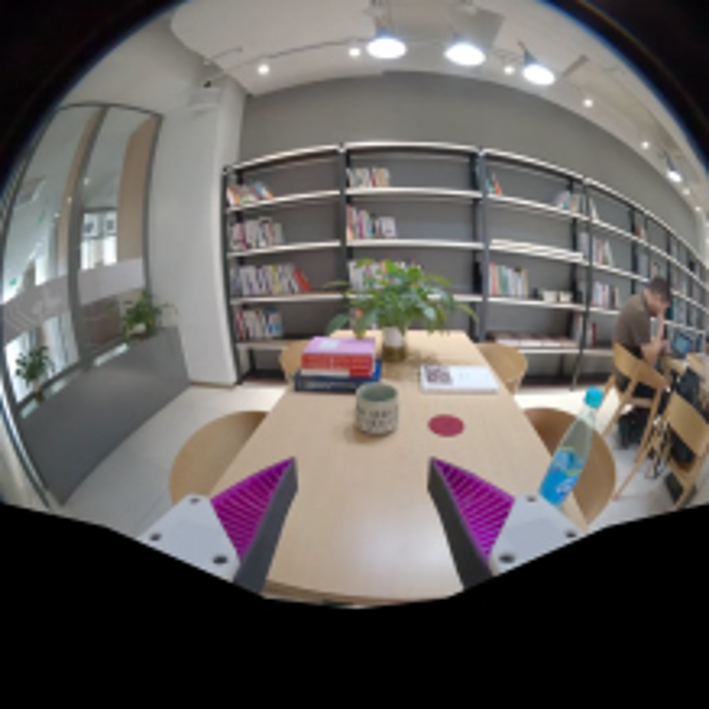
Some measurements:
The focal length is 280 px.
Operator: camera to the spot at pixel (x=545, y=182) distance pls
Robot: 178 cm
Operator: How long would a straight line from the spot at pixel (x=157, y=406) to the spot at pixel (x=386, y=147) be?
Robot: 296 cm
Operator: Of the two, the spot at pixel (x=386, y=147) and the spot at pixel (x=471, y=250), which is closest to the camera?
Robot: The spot at pixel (x=386, y=147)
Operator: Tell me how far into the scene the spot at pixel (x=383, y=548) sits, measured from the camera.
Robot: 34 cm
Operator: The spot at pixel (x=386, y=121) and the spot at pixel (x=526, y=305): how much farther off is the second one?
Robot: 41 cm
Operator: Find the depth of the spot at pixel (x=157, y=406).
Robot: 207 cm
